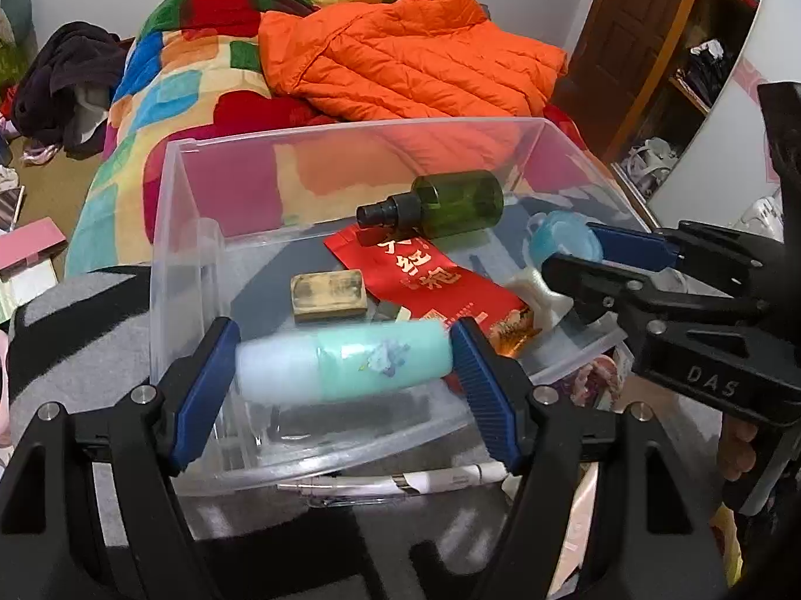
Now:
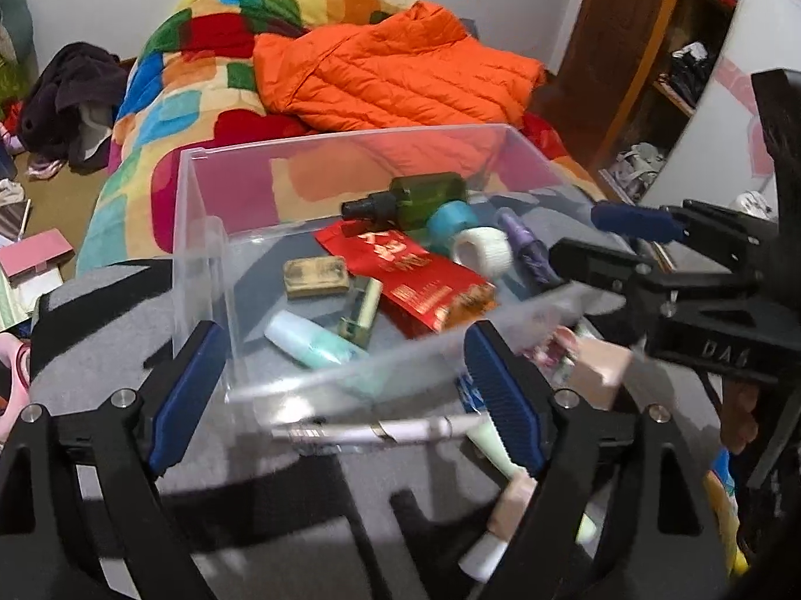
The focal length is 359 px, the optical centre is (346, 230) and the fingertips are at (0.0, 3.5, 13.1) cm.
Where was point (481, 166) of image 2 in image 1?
[504, 161]
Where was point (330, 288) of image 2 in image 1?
[346, 310]
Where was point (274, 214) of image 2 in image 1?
[279, 211]
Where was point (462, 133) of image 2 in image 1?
[486, 125]
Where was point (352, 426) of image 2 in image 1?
[372, 478]
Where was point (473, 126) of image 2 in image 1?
[502, 119]
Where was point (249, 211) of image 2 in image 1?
[250, 209]
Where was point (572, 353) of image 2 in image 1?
[611, 385]
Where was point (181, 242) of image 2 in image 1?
[161, 254]
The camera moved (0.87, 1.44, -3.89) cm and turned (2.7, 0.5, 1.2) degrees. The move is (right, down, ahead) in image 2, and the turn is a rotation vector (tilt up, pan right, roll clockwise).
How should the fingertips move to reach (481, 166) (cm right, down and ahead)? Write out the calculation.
Same point in image 1: (504, 161)
Lens distortion: too large to triangulate
Estimated depth ≈ 29.4 cm
Right of the camera ≈ 11.8 cm
Down from the camera ≈ -5.6 cm
Offset = (right, down, depth) - fingertips = (11.8, -5.6, 29.4) - (0.0, 3.5, 13.1) = (11.8, -9.1, 16.3) cm
Would closing now pinch that exact spot? no
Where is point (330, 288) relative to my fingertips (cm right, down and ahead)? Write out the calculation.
Same point in image 1: (346, 310)
Lens distortion: small
Corrected for the turn = (346, 310) rotated by (-2.7, -0.5, -1.2) degrees = (345, 328)
Disparity in y = 328 - 288 = 40 px
Pixels from centre = 328 - 230 = 98 px
Depth = (focal length × move down - pixels from centre × move ahead) / disparity = (359 × 1.44 - 98 × (-3.89)) / 40 = (516.96 - (-381.22)) / 40 = 898.18 / 40 = 22.5 cm
Right of the camera = (x - centre x) × depth / focal length = (330 - 346) × 22.5 / 359 = -1.0 cm
Down from the camera = (y - centre y) × depth / focal length = (288 - 230) × 22.5 / 359 = 3.6 cm
Offset = (right, down, depth) - fingertips = (-1.0, 3.6, 22.5) - (0.0, 3.5, 13.1) = (-1.0, 0.1, 9.4) cm
Would closing now pinch that exact spot? no
